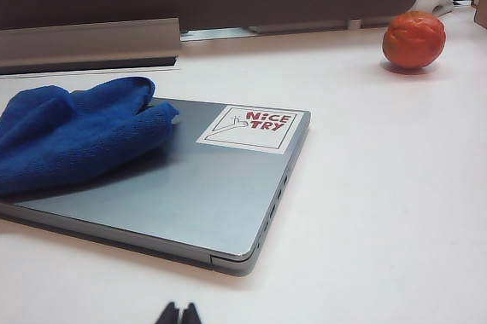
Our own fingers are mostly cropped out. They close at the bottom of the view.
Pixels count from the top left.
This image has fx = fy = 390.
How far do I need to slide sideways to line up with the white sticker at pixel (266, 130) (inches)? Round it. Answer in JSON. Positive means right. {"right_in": 2}
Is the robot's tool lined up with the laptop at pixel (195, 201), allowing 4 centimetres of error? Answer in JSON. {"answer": false}
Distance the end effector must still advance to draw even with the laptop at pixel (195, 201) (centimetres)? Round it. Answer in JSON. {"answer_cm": 19}
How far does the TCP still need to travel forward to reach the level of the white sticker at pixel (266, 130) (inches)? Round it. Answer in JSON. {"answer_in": 12}
